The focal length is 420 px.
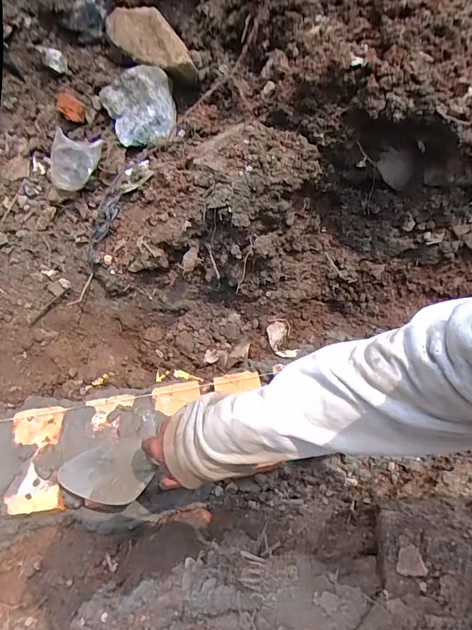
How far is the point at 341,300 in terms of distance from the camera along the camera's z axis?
2.564 feet

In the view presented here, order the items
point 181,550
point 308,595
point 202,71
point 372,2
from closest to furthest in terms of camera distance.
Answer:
point 308,595 < point 181,550 < point 372,2 < point 202,71

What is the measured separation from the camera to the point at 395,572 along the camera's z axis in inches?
15.78

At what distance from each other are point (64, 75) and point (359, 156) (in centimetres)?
56.0

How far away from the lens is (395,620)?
362 millimetres

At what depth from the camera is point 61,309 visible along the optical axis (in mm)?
788

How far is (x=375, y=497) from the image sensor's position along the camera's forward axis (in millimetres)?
599

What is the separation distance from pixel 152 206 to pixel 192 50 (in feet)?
0.99

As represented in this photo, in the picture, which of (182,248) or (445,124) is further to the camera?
(182,248)

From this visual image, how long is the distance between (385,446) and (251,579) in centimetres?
20.9

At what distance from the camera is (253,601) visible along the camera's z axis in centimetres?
42.4

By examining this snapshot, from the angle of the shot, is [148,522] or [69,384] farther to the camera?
[69,384]

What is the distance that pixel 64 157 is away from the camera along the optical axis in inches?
28.79

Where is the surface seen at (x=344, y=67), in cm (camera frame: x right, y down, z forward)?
(13.9, -31.6, 53.4)

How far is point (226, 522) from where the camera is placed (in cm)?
58.1

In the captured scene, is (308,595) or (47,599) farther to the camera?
(47,599)

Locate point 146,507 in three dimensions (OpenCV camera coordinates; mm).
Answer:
(-132, 282, 618)

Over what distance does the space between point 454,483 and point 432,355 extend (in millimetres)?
337

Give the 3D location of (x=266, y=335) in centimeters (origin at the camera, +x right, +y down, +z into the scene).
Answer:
(5.5, 3.8, 75.9)

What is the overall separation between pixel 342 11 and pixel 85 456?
735 mm

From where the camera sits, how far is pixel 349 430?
14.35 inches

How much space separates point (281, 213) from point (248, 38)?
0.934ft

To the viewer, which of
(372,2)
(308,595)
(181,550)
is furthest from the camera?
(372,2)
